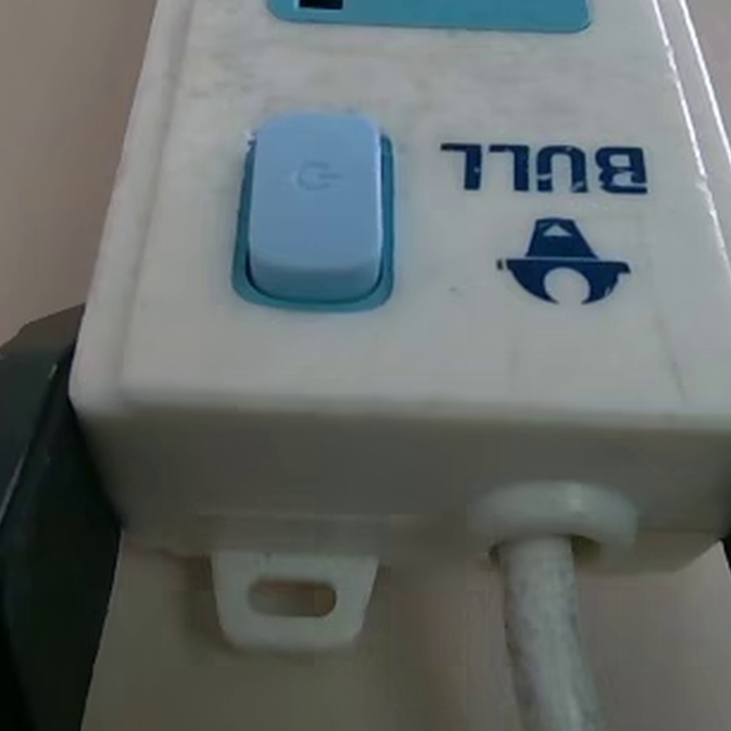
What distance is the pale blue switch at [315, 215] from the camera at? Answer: 7.7 cm
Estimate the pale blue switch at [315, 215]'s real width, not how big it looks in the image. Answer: 1.1 cm
